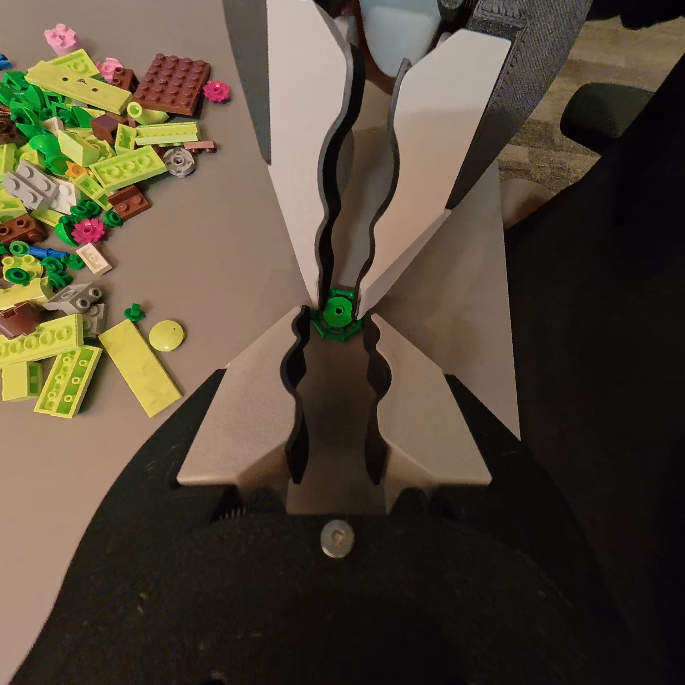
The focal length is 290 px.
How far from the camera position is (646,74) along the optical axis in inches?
50.14

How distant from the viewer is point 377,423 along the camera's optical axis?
0.076 m

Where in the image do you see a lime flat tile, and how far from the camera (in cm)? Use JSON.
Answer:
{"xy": [139, 367], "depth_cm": 13.7}

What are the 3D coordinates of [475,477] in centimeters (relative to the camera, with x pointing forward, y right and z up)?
(6.4, 3.0, -3.0)

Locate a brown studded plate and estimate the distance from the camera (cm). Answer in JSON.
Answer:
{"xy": [172, 83], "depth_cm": 16.6}

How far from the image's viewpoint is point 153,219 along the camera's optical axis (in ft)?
0.517

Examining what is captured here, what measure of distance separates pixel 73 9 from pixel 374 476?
337 millimetres

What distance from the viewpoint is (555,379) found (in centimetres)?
15.8

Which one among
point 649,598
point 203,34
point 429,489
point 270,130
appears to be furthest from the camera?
point 203,34

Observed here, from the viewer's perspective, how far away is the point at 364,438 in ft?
0.464

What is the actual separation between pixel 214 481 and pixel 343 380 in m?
0.090

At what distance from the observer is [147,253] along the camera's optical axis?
0.153 meters

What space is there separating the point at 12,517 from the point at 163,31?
285 mm

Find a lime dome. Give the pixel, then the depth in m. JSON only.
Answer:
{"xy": [167, 335], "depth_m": 0.141}

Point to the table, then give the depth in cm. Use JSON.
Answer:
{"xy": [229, 282], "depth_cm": 15.4}

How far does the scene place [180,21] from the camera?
0.622 ft

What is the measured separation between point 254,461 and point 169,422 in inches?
1.11

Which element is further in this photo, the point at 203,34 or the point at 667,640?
the point at 203,34

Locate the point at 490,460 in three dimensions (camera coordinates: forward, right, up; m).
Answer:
(0.067, 0.035, -0.028)

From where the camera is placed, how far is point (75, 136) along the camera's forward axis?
14.5 cm

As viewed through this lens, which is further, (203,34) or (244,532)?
(203,34)
